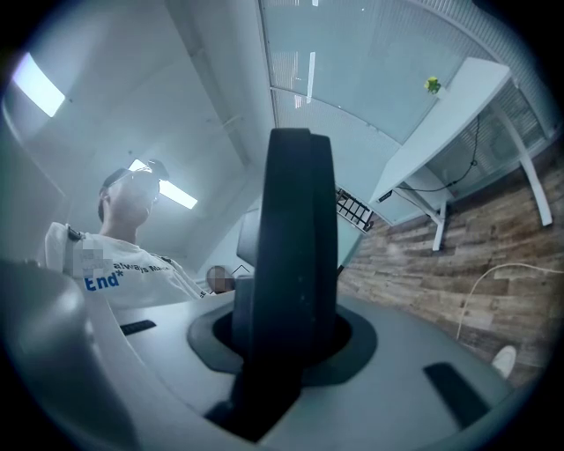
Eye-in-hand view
Looking at this photo, what's the depth of the spot at pixel x=227, y=242? Roughly is fine. Reply in plain English.
The photo places the spot at pixel x=227, y=242 at a depth of 2.7 metres.
Depth reading at the spot at pixel x=377, y=221? Roughly is fine. Reply in plain English.
The range from the camera to the spot at pixel x=377, y=221 is 2.5 metres.
What's the spatial distance between the spot at pixel x=377, y=221 and the spot at pixel x=228, y=229? Roughly is fine. Reply in plain English.
Between the spot at pixel x=377, y=221 and the spot at pixel x=228, y=229, the distance is 3.2 metres.
At what distance from the camera does the spot at pixel x=398, y=275 appear? Roughly is fine. Reply in plain English.
Measured from the camera, the spot at pixel x=398, y=275 is 1.1 metres away.
Compared with the spot at pixel x=211, y=235, is the spot at pixel x=399, y=232 farther from the camera?
No.
For this image, determine the depth of the spot at pixel x=364, y=126. Roughly is fine. Reply in plain English.
Relative to the camera, the spot at pixel x=364, y=126 sits at a depth of 1.0 metres.
How much distance separates the camera from the spot at pixel x=228, y=229? Roughly is fine. Reply in plain English.
Relative to the camera, the spot at pixel x=228, y=229 sits at a depth of 2.7 metres.
